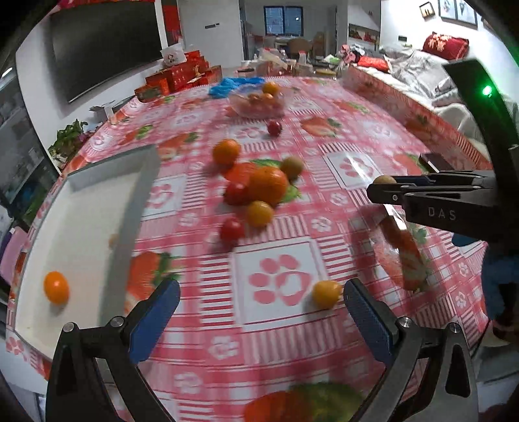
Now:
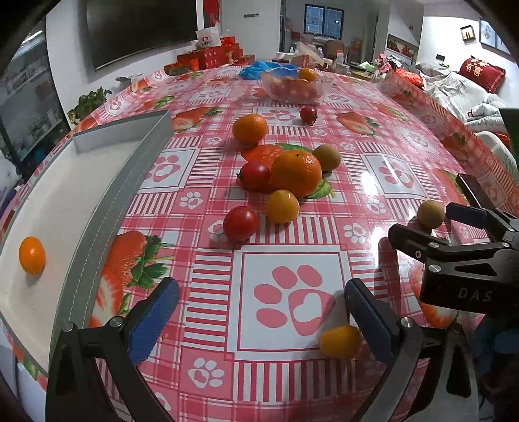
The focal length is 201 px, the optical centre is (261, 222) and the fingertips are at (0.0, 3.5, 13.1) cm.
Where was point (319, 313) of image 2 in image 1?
[300, 287]
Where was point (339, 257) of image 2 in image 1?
[310, 245]
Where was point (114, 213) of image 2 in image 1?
[128, 240]
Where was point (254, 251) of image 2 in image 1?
[244, 251]
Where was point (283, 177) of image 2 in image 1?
[257, 191]
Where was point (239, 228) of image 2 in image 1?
[230, 235]
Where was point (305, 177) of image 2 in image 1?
[274, 188]
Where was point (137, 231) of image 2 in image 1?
[149, 251]
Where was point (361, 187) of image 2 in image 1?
[324, 185]
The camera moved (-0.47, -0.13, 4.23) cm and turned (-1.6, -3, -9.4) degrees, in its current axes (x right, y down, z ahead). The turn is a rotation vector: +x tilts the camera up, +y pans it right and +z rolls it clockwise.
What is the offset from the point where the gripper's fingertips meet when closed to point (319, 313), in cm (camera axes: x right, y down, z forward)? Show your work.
Match in image 1: (300, 287)
Lens distortion: too large to triangulate
Depth ≈ 10.5 cm
Right of the camera ≈ 3.4 cm
Down from the camera ≈ 5.3 cm
Offset = (right, down, depth) − fingertips = (3.4, 5.3, 10.5) − (0.0, 3.5, 13.1) = (3.4, 1.8, -2.6) cm
If I closed now, would that point be between the fingertips? maybe
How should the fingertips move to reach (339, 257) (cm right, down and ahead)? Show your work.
Match in image 1: (310, 245)
Lens distortion: too large to triangulate
Depth ≈ 12.7 cm
Right of the camera ≈ 5.3 cm
Down from the camera ≈ 2.4 cm
Offset = (right, down, depth) − fingertips = (5.3, 2.4, 12.7) − (0.0, 3.5, 13.1) = (5.3, -1.1, -0.4) cm
If I closed now, would that point be between the fingertips? no
